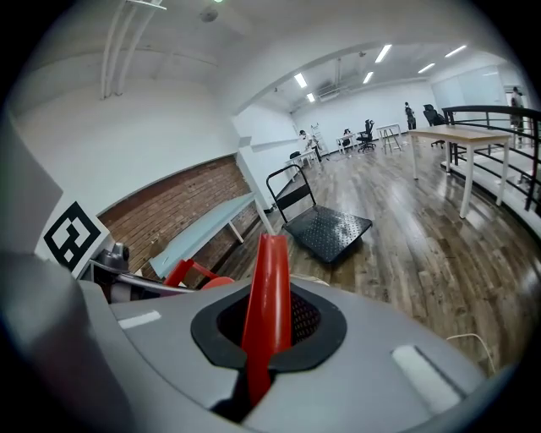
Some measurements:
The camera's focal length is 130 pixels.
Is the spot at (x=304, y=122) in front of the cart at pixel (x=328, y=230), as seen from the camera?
no
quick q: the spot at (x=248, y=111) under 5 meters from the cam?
yes
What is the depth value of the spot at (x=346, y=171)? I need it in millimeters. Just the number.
2851
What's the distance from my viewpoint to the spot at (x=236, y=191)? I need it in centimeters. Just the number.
221.4
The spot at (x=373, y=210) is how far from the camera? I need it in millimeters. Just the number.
1294
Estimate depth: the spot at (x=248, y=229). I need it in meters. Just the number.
2.289
